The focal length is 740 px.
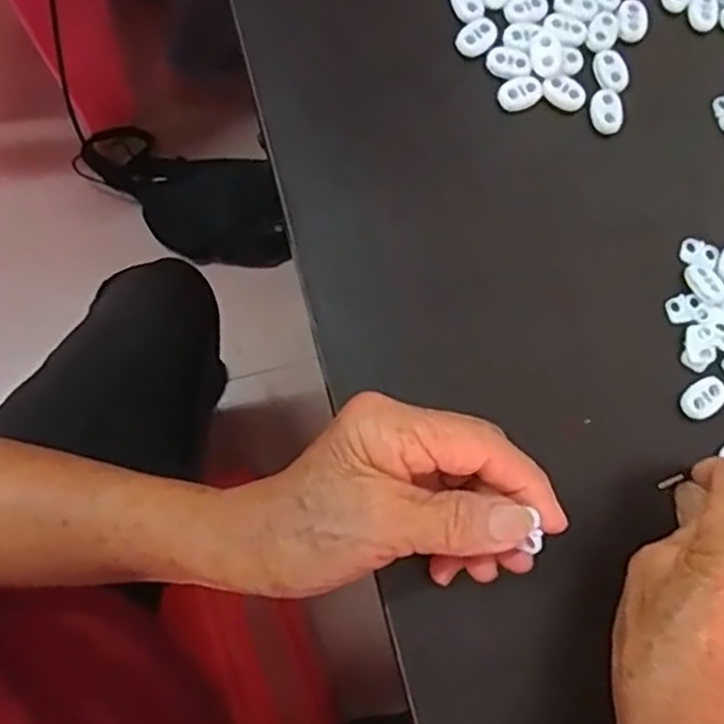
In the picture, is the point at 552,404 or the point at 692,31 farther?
the point at 692,31

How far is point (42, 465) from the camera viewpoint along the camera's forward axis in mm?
305

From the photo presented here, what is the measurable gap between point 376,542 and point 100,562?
11.7cm

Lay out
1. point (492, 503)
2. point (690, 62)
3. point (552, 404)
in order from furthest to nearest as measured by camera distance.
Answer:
point (690, 62), point (552, 404), point (492, 503)

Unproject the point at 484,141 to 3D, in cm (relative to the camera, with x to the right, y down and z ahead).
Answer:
(6.0, -10.9, 36.3)

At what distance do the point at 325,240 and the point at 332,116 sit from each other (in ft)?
0.225

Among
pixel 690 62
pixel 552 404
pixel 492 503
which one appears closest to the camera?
pixel 492 503

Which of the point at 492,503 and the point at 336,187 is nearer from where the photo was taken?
the point at 492,503

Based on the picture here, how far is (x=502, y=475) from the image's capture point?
26.8 cm

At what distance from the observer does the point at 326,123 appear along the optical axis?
1.199ft

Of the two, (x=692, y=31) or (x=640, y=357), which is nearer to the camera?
(x=640, y=357)

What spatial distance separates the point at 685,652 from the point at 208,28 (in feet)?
3.293

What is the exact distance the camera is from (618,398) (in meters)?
0.342

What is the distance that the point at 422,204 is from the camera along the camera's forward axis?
359 millimetres

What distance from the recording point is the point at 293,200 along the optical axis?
34.9 centimetres

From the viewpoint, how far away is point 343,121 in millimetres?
365

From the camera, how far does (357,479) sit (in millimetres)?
257

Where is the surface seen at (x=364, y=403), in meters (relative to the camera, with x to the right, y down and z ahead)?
(0.001, 0.015, 0.267)

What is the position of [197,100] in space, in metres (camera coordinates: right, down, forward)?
(-0.251, -0.400, 1.131)

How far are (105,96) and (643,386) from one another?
999 millimetres

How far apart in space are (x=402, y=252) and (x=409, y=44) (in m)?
0.111

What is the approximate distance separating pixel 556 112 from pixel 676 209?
0.076m

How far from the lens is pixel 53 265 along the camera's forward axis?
4.920 ft
